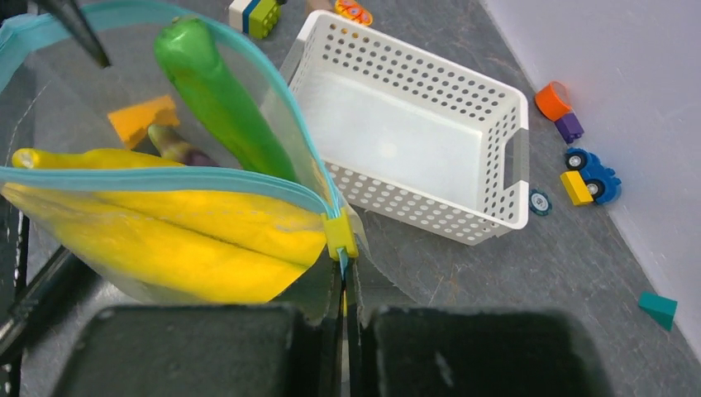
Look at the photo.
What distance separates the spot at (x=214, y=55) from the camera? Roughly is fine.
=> Its depth is about 15 cm.
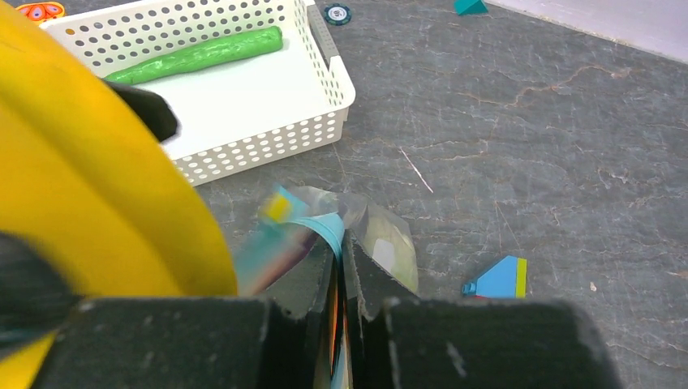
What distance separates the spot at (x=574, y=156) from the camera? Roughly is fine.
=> Its depth is about 44 cm.
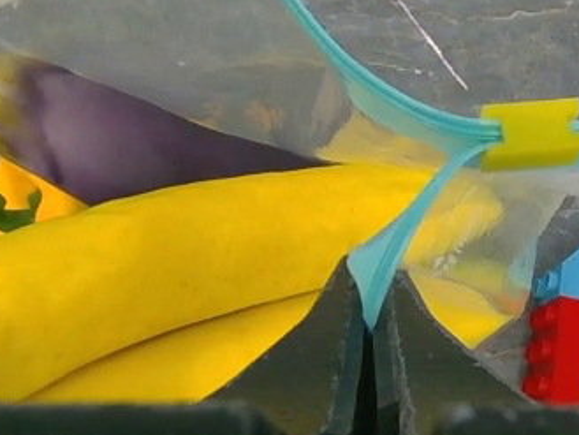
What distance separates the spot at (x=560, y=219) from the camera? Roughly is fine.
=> Its depth is about 38 cm.
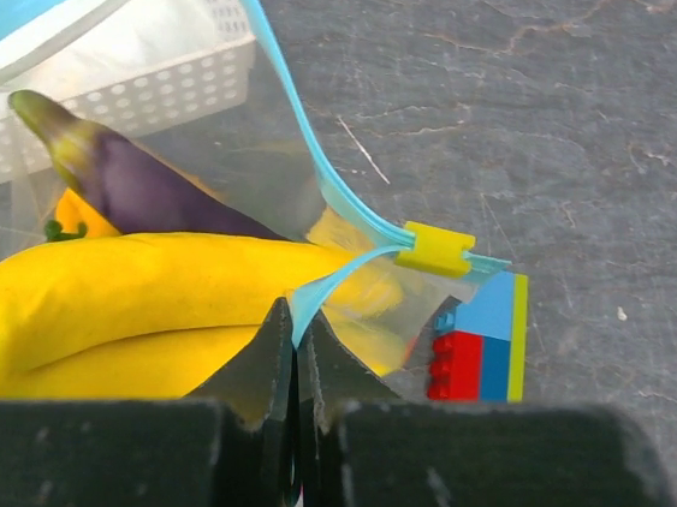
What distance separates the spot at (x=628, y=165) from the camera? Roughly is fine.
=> Its depth is about 45 cm.
